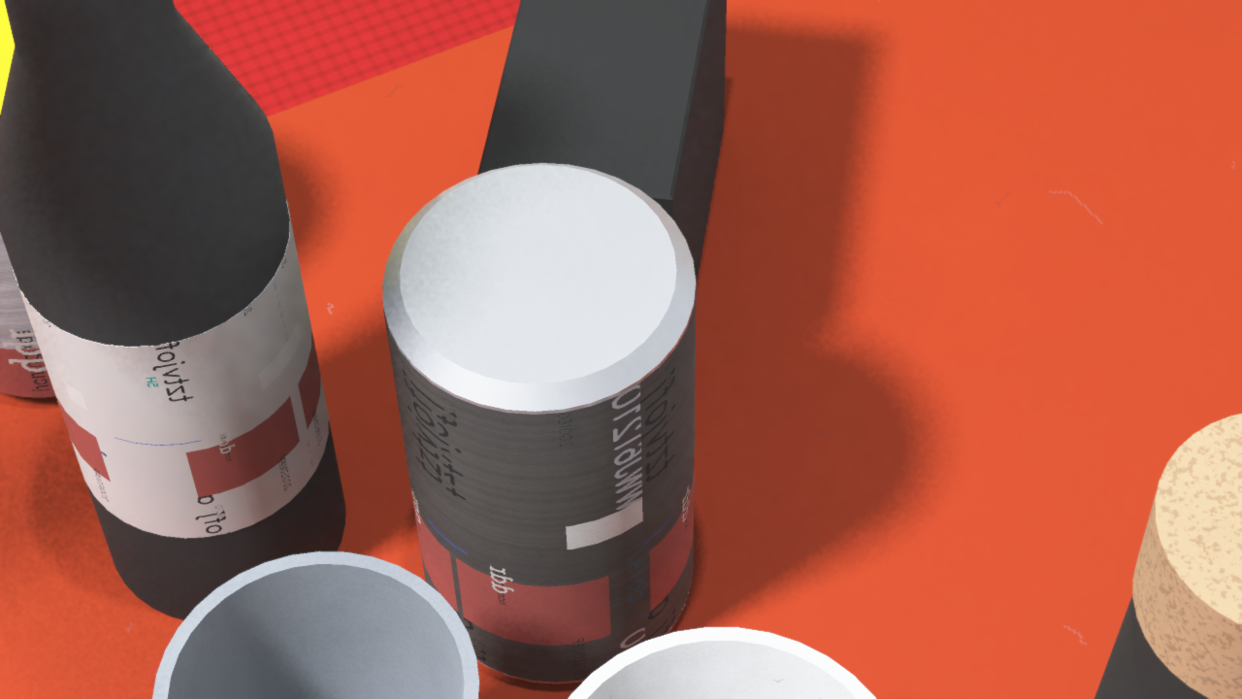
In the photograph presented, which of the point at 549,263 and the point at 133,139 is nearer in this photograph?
the point at 133,139

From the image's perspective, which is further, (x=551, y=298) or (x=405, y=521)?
(x=405, y=521)

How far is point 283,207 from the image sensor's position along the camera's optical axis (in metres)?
0.537

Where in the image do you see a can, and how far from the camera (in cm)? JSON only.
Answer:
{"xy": [548, 413], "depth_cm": 51.3}

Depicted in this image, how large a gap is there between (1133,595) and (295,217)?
1.428ft

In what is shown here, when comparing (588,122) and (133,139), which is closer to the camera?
(133,139)

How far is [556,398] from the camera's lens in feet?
1.680

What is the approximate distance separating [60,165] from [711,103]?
21.4 cm

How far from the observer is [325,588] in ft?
1.734

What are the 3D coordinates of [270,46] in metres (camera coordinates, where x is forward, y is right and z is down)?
(2.006, -0.279, -0.241)

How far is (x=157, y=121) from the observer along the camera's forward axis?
493 millimetres

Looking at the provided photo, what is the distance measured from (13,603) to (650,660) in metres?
0.190

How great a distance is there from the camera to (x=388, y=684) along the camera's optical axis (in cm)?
55.1

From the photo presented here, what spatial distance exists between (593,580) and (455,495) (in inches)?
1.60

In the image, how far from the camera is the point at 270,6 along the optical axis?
2.032 m

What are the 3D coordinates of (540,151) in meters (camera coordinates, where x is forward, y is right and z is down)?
(0.590, -0.019, -0.046)

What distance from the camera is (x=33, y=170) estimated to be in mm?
500

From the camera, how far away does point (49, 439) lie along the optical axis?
65.4cm
